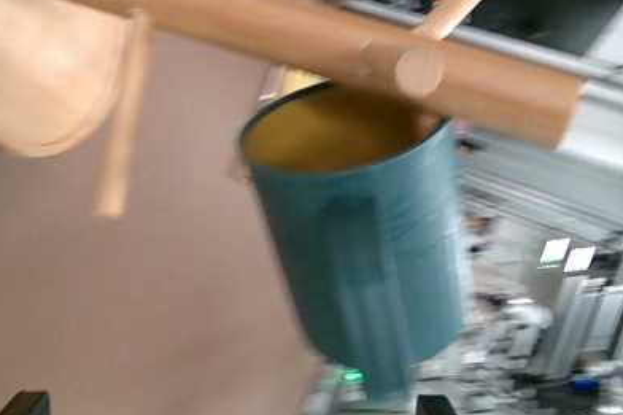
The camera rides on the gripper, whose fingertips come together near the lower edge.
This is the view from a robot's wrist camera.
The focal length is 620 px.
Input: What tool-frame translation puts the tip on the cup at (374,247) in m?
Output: 0.044 meters right, 0.033 meters up and 0.046 meters forward
